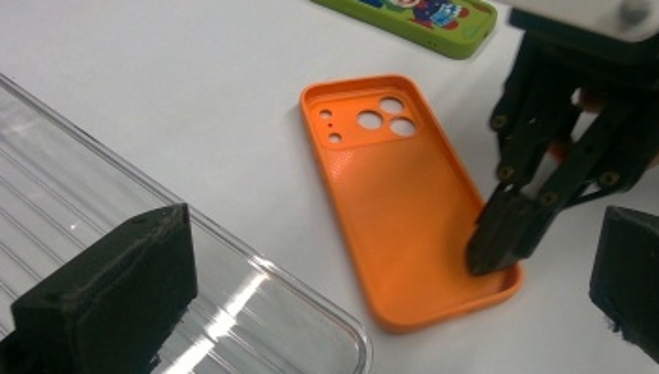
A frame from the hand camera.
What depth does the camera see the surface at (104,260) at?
2.5 inches
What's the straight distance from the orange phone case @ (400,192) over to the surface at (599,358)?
4.7 inches
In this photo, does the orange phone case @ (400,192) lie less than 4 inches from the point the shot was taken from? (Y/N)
N
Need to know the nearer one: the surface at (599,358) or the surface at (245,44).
the surface at (599,358)
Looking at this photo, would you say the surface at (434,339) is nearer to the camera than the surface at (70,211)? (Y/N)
Y
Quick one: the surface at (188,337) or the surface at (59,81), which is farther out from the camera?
the surface at (59,81)
